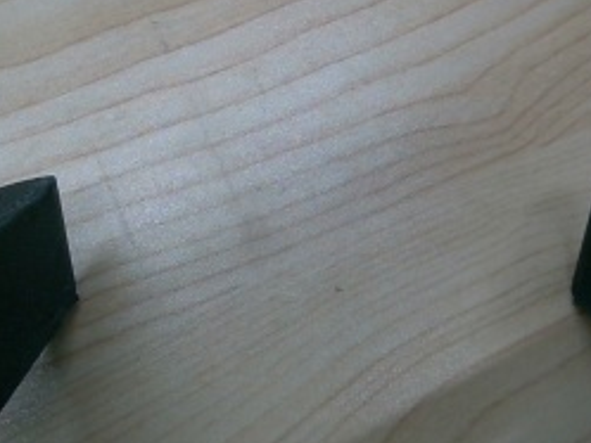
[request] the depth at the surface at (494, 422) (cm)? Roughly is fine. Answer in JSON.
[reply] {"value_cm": 9}
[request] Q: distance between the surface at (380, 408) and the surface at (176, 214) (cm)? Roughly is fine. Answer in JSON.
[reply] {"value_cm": 5}
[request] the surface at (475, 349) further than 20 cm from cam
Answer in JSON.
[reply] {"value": false}
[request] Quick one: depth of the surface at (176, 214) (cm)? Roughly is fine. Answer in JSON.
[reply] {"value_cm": 10}
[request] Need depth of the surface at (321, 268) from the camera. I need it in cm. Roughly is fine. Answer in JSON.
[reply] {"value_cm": 10}
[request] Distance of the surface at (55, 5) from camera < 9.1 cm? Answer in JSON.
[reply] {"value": false}
